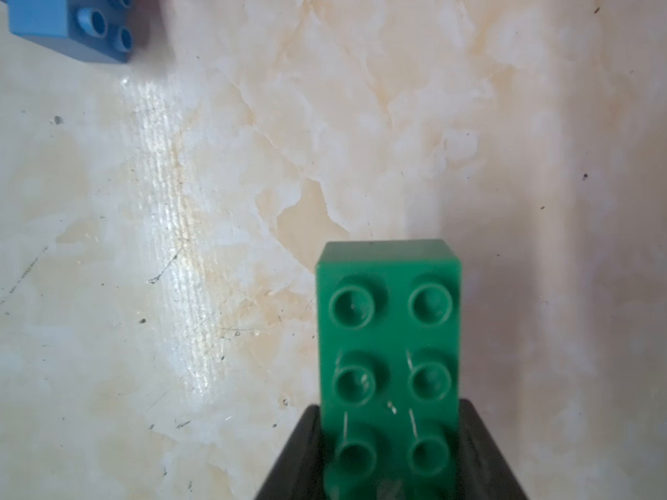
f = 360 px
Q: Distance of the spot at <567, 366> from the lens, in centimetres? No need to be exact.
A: 18 cm
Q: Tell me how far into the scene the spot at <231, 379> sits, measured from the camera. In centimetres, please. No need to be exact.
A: 19 cm
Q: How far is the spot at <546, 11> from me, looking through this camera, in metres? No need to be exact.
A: 0.15 m
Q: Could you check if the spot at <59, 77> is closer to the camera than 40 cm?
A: yes
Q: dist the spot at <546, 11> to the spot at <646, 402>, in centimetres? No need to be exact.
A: 20 cm
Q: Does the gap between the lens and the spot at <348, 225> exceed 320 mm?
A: no
